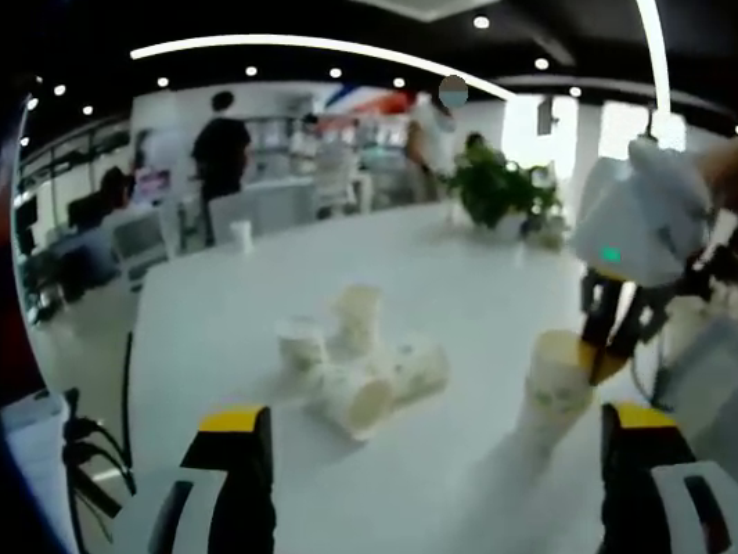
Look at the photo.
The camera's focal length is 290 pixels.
Operator: Need depth of the spot at [522, 477] from the camera.
Robot: around 21.4 cm
Operator: How far off is the spot at [627, 103] from whoever took this picture?
Robot: around 278.3 cm
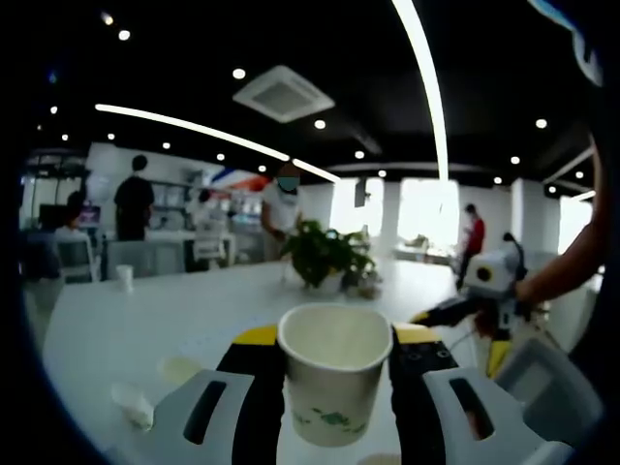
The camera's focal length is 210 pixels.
Operator: Need depth of the spot at [367, 152] from the camera.
Robot: around 443.8 cm
Operator: How far off is the spot at [466, 334] from whoever took this picture?
Robot: around 47.7 cm
